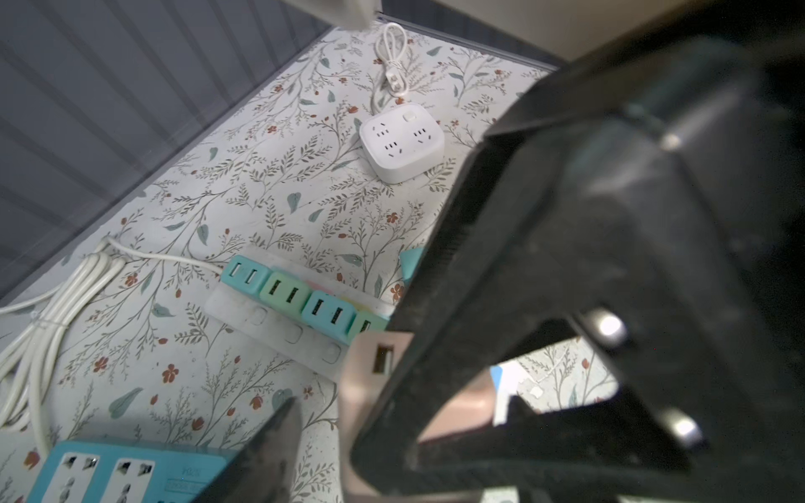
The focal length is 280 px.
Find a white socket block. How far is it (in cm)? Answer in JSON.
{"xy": [401, 135], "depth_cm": 36.7}
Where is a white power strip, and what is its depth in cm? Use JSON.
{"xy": [269, 327], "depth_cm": 26.8}
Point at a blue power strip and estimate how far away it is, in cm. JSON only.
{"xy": [180, 468], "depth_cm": 22.4}
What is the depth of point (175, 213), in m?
0.378
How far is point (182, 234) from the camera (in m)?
0.362
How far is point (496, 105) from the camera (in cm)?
42.0
